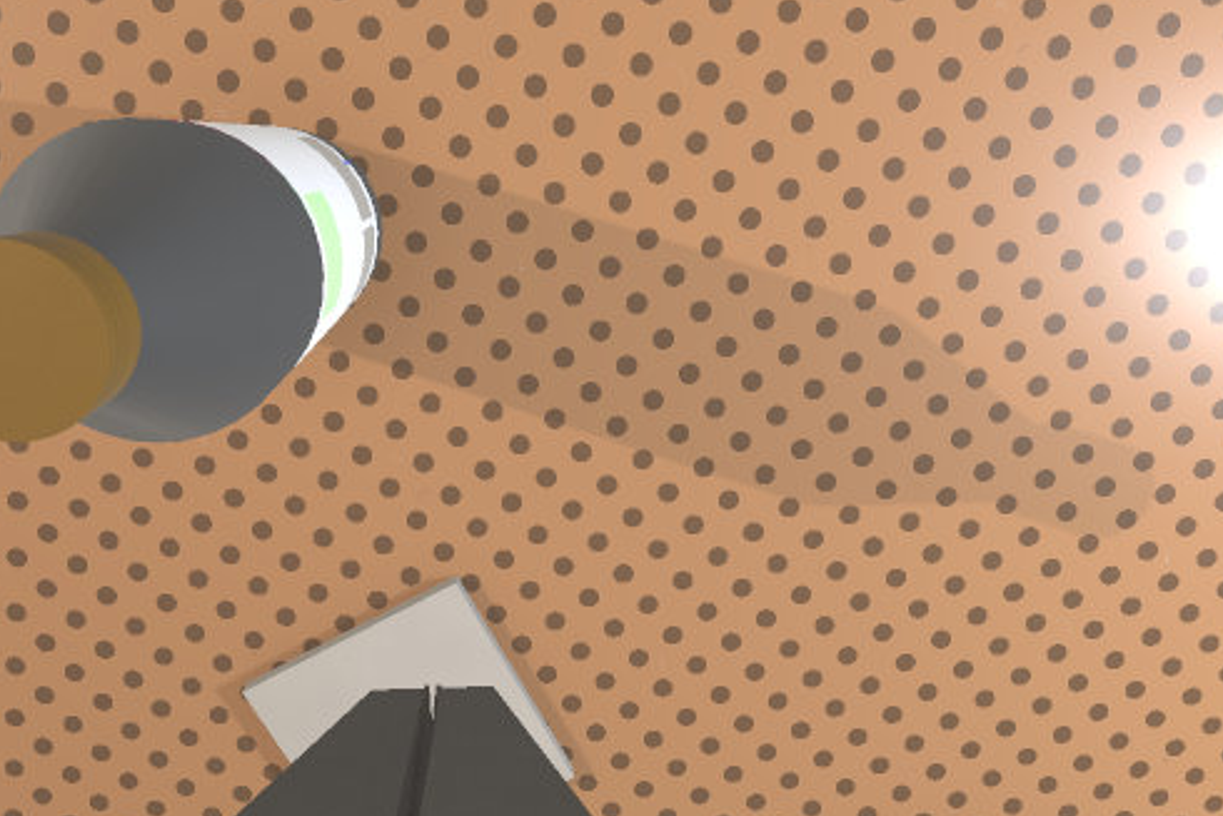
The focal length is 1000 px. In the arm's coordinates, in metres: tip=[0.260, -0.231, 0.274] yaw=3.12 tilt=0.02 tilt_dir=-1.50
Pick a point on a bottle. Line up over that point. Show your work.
Bottle: pixel (183, 260)
Going straight down, the gripper lands at: (477, 356)
Error right in the picture ~ -0.045 m
Error up in the picture ~ 0.053 m
Picture right, in the arm's axes = (cos(yaw), sin(yaw)) = (cos(3.12), sin(3.12)) = (-1.000, 0.022)
Picture up, in the arm's axes = (-sin(yaw), cos(yaw)) = (-0.022, -1.000)
Move = error right * picture right + error up * picture up = -0.045 * (-1.000, 0.022) + 0.053 * (-0.022, -1.000) = (0.044, -0.054) m
Target = tip + move = (0.260, -0.231) + (0.044, -0.054) = (0.304, -0.285) m
Distance to move = sqrt(0.044**2 + (-0.054)**2) = 0.070 m
Lined up to begin with (within 0.02 m)? 0.070 >= 0.02, so no
